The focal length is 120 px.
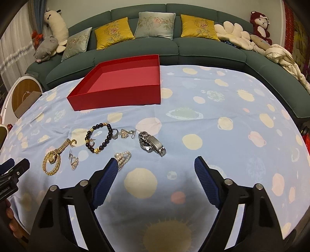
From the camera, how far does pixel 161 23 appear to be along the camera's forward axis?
890 millimetres

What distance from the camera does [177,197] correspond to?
0.444 ft

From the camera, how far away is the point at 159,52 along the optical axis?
0.791 metres

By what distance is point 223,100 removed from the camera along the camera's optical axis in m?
0.260

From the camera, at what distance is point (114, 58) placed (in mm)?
812

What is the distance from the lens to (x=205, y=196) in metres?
0.131

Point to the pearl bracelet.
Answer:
(123, 158)

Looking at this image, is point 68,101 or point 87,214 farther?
point 68,101

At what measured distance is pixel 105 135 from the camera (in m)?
0.213

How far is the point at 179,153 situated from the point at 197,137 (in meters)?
0.044

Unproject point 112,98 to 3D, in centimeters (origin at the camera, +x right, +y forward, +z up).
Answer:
(-9.4, 24.7, 6.0)

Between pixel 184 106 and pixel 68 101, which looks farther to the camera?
pixel 68 101

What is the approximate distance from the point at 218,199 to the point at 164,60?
962 millimetres

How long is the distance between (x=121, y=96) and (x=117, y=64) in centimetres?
24.6

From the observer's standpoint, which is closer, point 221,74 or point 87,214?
point 87,214

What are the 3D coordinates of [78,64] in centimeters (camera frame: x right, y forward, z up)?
(-68.8, 81.0, 55.5)

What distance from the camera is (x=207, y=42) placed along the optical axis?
803 millimetres

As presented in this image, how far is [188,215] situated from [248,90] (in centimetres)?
39.6
